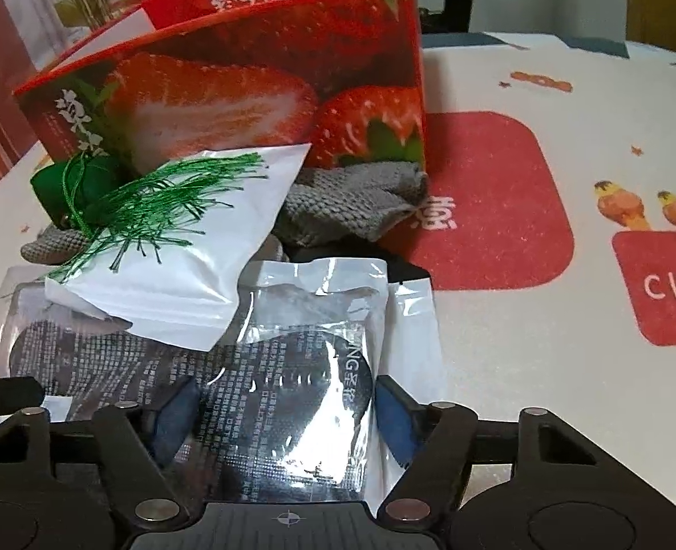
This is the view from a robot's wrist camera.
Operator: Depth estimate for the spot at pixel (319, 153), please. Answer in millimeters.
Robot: ~259 millimeters
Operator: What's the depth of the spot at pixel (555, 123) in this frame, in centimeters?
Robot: ~28.7 centimeters
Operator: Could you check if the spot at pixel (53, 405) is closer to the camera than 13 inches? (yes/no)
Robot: Yes
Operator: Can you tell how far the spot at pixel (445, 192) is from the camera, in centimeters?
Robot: ~25.6 centimeters
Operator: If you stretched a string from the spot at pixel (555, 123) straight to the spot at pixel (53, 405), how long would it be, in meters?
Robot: ~0.375 meters
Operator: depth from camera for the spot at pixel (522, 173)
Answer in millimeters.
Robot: ~255 millimeters
